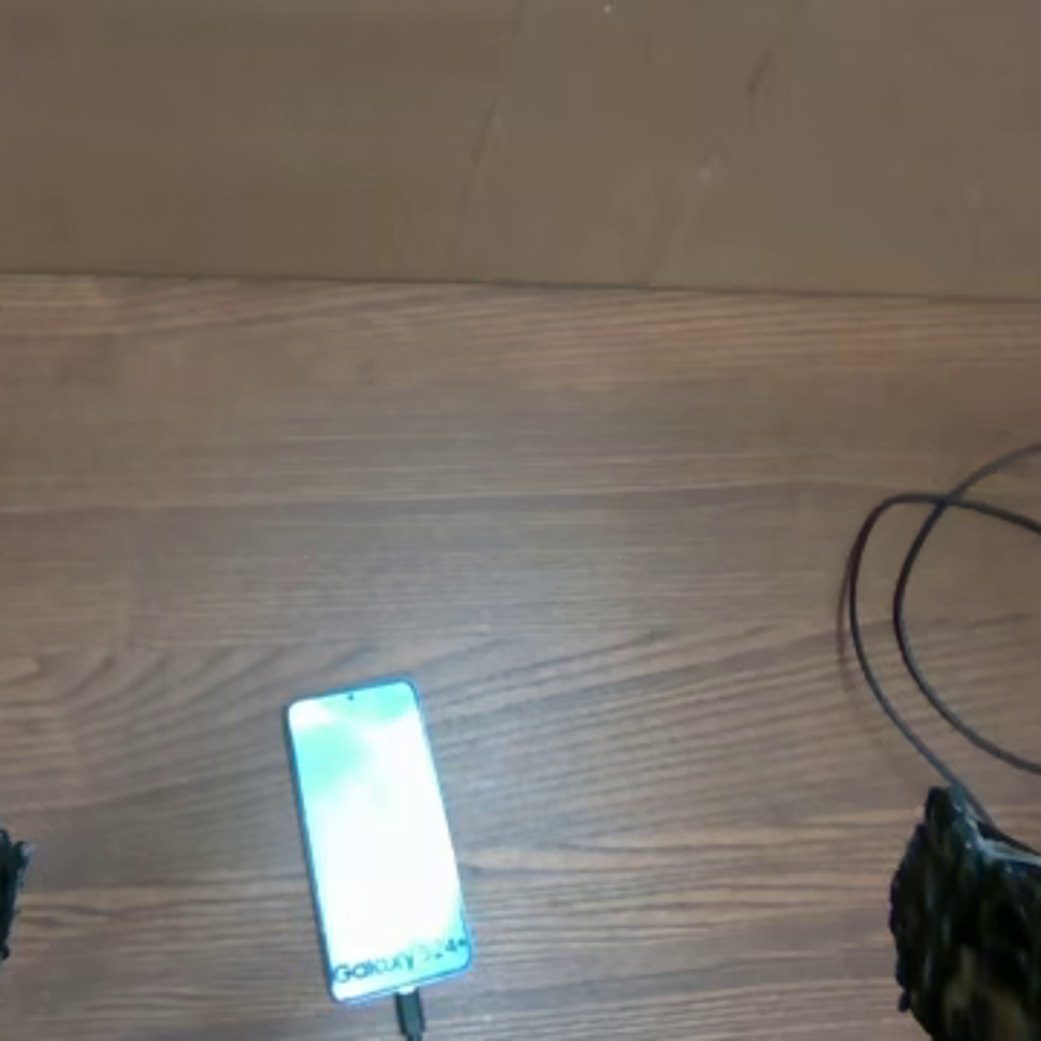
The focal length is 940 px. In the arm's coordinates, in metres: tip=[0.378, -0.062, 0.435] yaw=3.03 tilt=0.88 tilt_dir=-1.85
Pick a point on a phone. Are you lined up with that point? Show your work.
Phone: at (371, 814)
Spot straight below the gripper: (292, 909)
Error right in the image ≈ 0.039 m
Error up in the image ≈ 0.050 m
Image right, in the arm's axes = (cos(yaw), sin(yaw)) = (cos(3.03), sin(3.03)) = (-0.994, 0.111)
Image up, in the arm's axes = (-sin(yaw), cos(yaw)) = (-0.111, -0.994)
Move = error right · image right + error up · image up = 0.039 · (-0.994, 0.111) + 0.050 · (-0.111, -0.994) = (-0.044, -0.045) m
Goal = tip + move = (0.378, -0.062) + (-0.044, -0.045) = (0.334, -0.107) m
Distance to move = √((-0.044)² + (-0.045)²) = 0.063 m
Lined up (within 0.02 m)? 0.063 ≥ 0.02, so no
